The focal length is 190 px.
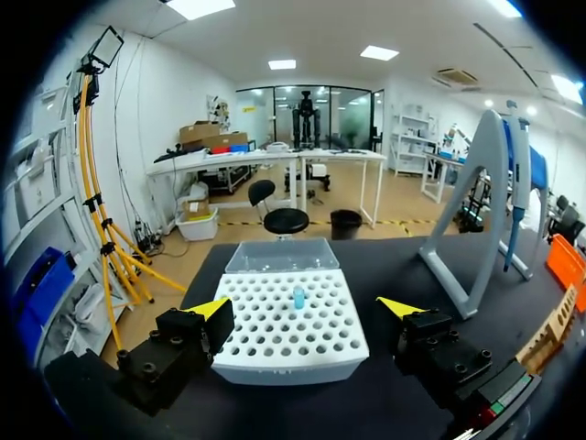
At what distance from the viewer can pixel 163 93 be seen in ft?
5.369

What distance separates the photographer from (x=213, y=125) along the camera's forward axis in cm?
281.0

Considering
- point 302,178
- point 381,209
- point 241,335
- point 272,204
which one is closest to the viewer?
point 241,335

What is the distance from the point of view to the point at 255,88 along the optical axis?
4437mm

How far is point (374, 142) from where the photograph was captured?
5152 mm

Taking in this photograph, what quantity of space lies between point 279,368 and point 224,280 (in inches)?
4.29

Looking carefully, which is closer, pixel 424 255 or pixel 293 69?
pixel 424 255

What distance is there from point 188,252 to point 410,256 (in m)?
1.802

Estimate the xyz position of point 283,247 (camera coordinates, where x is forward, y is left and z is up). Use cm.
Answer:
(30.0, 3.0, -2.8)

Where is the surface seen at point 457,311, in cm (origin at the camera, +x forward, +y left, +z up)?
(19.8, -22.5, -11.9)

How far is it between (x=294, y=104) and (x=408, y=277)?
5783 millimetres

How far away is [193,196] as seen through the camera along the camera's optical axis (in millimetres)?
2213

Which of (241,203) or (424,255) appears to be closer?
(424,255)

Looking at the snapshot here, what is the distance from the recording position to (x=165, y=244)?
1692mm

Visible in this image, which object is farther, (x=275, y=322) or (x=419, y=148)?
(x=419, y=148)

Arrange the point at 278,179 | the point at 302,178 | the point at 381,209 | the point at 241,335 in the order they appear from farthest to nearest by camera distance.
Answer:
the point at 278,179 > the point at 381,209 > the point at 302,178 > the point at 241,335

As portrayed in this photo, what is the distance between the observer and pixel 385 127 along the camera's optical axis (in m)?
4.047

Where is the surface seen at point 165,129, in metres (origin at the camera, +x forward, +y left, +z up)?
(1.912, 1.891, 1.373)

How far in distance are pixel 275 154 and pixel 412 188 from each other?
286.5 centimetres

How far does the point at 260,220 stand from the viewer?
2.110m

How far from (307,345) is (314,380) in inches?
2.09

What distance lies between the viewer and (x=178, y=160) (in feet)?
4.781

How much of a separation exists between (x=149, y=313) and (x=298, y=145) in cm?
282.9
